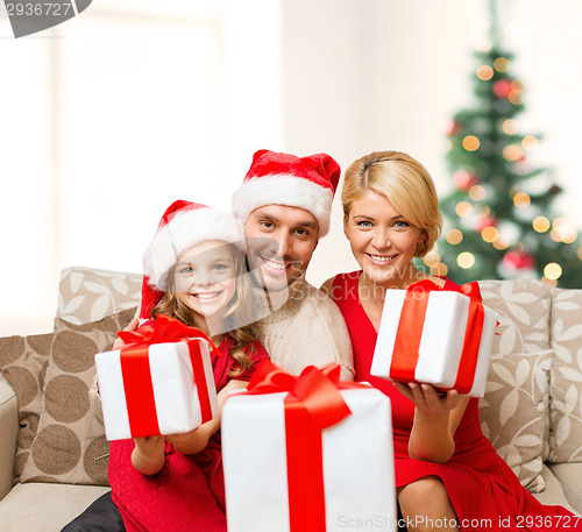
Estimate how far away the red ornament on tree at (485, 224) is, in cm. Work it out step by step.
Edge pixels: (476, 228), (496, 220)
True size ≈ 11.7 cm
Size in the image = √((496 - 476)² + (228 - 220)²) = 22 px
Focal length ≈ 600 px
Distance from the camera = focal length · true size / size in the image = 600 · 11.7 / 22 = 319.1 cm
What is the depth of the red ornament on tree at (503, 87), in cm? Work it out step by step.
Edge pixels: (502, 79), (502, 98)
True size ≈ 10.5 cm
Size in the image = 98 - 79 = 19 px
Distance from the camera = focal length · true size / size in the image = 600 · 10.5 / 19 = 331.6 cm
